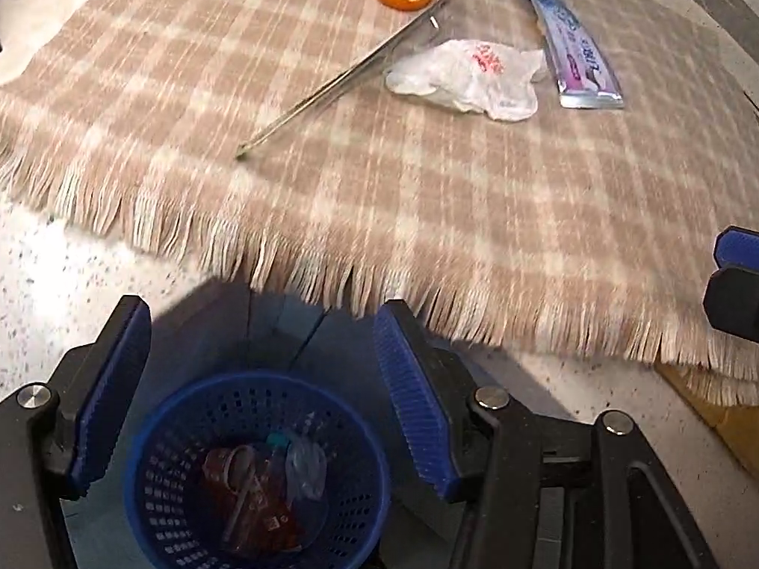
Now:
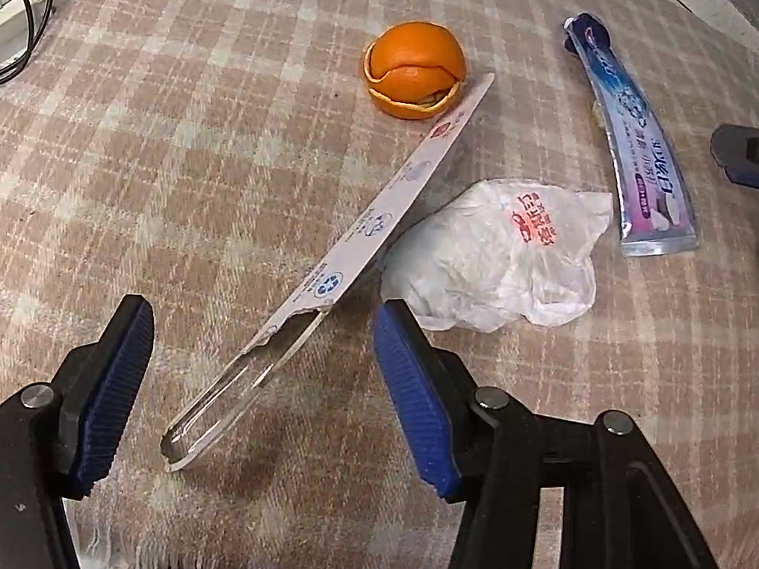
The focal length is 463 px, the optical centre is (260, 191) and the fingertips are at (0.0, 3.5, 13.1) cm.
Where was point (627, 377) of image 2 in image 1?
[575, 166]
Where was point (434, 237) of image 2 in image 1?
[420, 60]
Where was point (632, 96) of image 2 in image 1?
[565, 14]
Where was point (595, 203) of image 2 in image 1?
[532, 55]
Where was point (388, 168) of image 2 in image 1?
[387, 30]
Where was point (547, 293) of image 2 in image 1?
[502, 102]
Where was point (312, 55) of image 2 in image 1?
out of view
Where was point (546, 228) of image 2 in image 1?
[497, 65]
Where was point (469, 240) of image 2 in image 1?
[443, 63]
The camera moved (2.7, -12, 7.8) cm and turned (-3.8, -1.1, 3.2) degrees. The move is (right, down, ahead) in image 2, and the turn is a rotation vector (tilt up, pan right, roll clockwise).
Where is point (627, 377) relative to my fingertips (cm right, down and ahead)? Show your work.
Match in image 1: (575, 166)
Lens distortion: too large to triangulate
Depth: about 14.0 cm
Right of the camera: about 15.9 cm
Down from the camera: about 8.1 cm
Offset = (right, down, depth) - fingertips = (15.9, 8.1, 14.0) - (0.0, 3.5, 13.1) = (15.9, 4.6, 0.9) cm
Between the fingers? no
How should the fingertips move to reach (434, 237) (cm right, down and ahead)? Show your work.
Match in image 1: (420, 60)
Lens distortion: too large to triangulate
Depth: about 17.4 cm
Right of the camera: about 6.9 cm
Down from the camera: about 1.8 cm
Offset = (right, down, depth) - fingertips = (6.9, 1.8, 17.4) - (0.0, 3.5, 13.1) = (6.9, -1.7, 4.3) cm
Between the fingers? no
